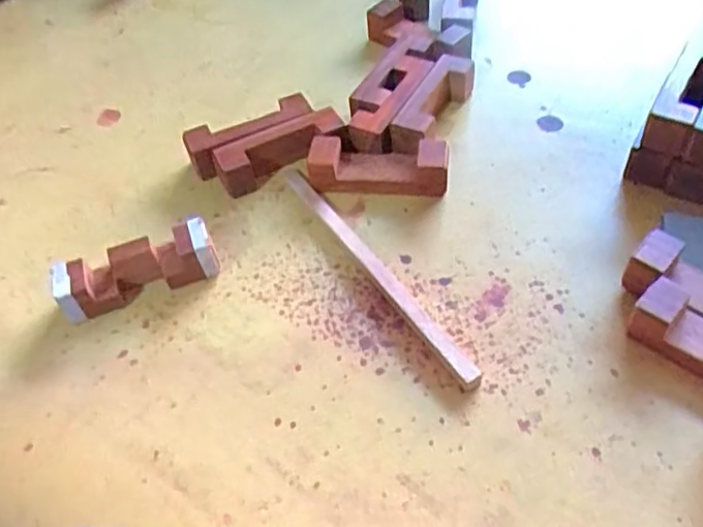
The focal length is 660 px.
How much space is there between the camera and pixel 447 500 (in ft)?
0.86

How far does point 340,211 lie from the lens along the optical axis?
37.4cm

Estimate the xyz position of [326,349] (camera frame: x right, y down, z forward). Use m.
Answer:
(-0.012, 0.041, 0.316)

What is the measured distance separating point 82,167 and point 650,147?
33.6cm

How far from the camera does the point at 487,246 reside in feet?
1.13

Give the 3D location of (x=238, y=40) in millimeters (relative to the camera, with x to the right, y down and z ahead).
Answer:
(-81, -160, 480)

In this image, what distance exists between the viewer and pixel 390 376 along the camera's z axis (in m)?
0.30

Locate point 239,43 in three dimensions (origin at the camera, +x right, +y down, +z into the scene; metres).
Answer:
(-0.080, -0.157, 0.476)

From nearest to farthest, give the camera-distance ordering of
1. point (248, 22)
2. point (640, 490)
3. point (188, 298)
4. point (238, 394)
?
point (640, 490), point (238, 394), point (188, 298), point (248, 22)

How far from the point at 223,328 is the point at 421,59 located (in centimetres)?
21.3

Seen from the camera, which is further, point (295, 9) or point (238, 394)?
point (295, 9)

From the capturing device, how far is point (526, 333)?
0.31 meters

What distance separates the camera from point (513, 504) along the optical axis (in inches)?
10.17

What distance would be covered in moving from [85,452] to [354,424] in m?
0.12

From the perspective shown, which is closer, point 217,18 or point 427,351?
point 427,351

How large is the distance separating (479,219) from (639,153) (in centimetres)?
9.3

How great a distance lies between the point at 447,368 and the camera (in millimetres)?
300

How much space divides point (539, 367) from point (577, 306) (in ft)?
0.13

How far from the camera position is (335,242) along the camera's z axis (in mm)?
353

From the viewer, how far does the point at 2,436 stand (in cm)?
30.1

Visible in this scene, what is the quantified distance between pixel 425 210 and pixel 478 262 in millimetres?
48

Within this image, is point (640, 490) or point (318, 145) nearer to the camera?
point (640, 490)

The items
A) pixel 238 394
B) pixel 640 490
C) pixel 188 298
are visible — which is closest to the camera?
pixel 640 490
